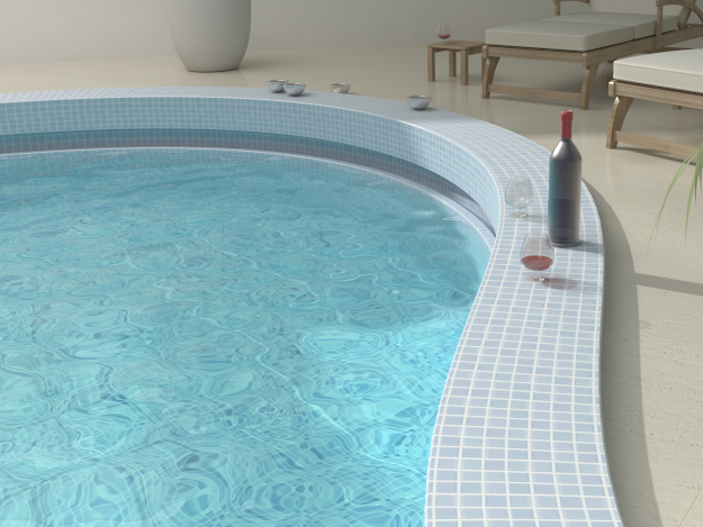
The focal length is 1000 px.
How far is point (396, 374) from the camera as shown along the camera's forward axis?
314 cm

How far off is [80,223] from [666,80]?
282cm

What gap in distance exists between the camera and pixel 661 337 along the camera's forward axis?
2712 mm

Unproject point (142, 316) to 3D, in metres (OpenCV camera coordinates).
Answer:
(-0.76, 0.19, 3.67)

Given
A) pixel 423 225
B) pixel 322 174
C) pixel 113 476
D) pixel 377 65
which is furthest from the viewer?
pixel 377 65

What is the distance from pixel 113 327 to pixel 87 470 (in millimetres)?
971

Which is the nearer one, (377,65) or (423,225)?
(423,225)

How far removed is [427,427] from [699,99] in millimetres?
2295

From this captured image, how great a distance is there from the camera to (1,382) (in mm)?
3197

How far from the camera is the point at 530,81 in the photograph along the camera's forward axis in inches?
265

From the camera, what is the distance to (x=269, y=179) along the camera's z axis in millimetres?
5485

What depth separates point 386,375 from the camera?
3.14 metres

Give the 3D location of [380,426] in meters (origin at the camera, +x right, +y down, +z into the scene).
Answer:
(0.08, 0.46, 2.84)

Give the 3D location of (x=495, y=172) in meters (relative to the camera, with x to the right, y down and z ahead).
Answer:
(0.60, -0.38, 4.13)

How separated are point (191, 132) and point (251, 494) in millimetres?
4107

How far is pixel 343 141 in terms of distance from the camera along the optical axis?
18.6 feet

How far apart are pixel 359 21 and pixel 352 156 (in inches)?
131

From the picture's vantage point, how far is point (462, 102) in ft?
19.9

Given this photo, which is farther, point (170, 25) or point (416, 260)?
point (170, 25)

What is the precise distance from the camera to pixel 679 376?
249cm

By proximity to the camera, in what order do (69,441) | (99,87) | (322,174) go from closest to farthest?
(69,441) → (322,174) → (99,87)

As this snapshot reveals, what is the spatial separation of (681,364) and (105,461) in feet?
5.03
